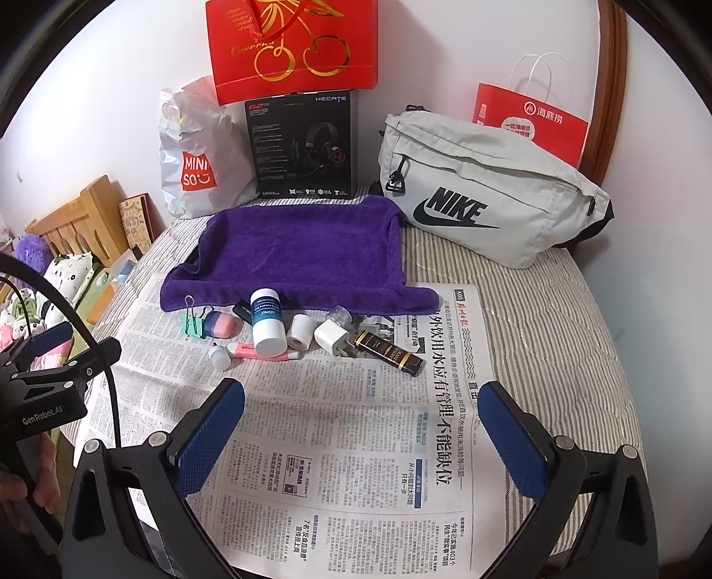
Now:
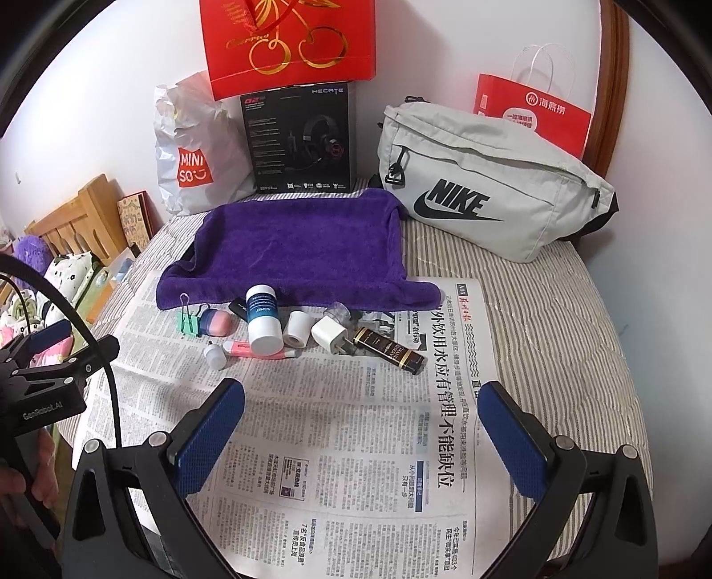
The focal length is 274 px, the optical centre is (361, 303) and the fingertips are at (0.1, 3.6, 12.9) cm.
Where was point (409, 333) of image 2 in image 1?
[408, 337]
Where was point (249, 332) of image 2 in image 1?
[253, 334]
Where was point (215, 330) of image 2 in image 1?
[219, 332]
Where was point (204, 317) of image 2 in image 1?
[208, 319]
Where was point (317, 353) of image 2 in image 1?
[320, 355]
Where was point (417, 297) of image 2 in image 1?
[416, 302]
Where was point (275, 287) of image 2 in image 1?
[278, 291]
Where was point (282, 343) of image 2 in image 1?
[286, 345]
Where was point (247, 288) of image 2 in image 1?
[251, 291]
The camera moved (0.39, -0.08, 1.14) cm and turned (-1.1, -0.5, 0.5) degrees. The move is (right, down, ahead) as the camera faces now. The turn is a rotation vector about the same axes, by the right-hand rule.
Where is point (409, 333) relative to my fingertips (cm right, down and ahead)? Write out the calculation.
Same point in image 1: (408, 337)
Lens distortion: small
Corrected for the turn = (408, 337) rotated by (1.1, 0.5, -0.5) degrees = (411, 331)
Parallax in x = 411 − 409 = 2 px, too small to triangulate
Estimated depth ≈ 31.1 cm
Right of the camera = (x − centre x) × depth / focal length = (409 − 361) × 31.1 / 274 = 5.4 cm
Down from the camera = (y − centre y) × depth / focal length = (333 − 303) × 31.1 / 274 = 3.4 cm
Offset = (right, down, depth) − fingertips = (5.4, 3.4, 31.1) − (0.1, 3.6, 12.9) = (5.3, -0.2, 18.2) cm
Between the fingers? no
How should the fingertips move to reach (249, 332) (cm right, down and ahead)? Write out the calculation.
Same point in image 1: (253, 334)
Lens distortion: small
Corrected for the turn = (253, 334) rotated by (1.1, 0.5, -0.5) degrees = (256, 330)
Parallax in x = 256 − 249 = 7 px, too small to triangulate
Estimated depth ≈ 26.5 cm
Right of the camera ≈ -11.6 cm
Down from the camera ≈ 3.0 cm
Offset = (right, down, depth) − fingertips = (-11.6, 3.0, 26.5) − (0.1, 3.6, 12.9) = (-11.7, -0.6, 13.6) cm
Between the fingers? no
